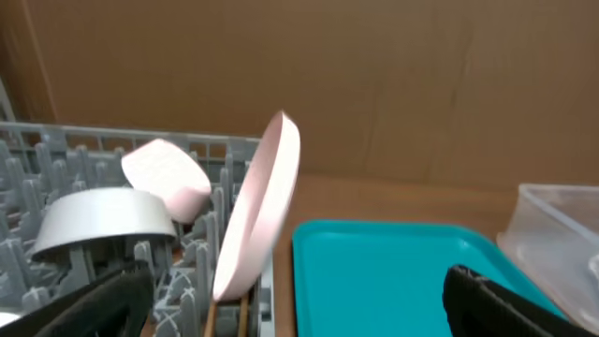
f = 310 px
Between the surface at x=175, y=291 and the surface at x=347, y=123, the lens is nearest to the surface at x=175, y=291.
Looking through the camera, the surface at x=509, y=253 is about forty-five centimetres away.
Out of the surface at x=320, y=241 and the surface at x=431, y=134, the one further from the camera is the surface at x=431, y=134.
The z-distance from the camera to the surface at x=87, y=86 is fifty-six centimetres.
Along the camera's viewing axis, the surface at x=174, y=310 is twenty-nine centimetres out.
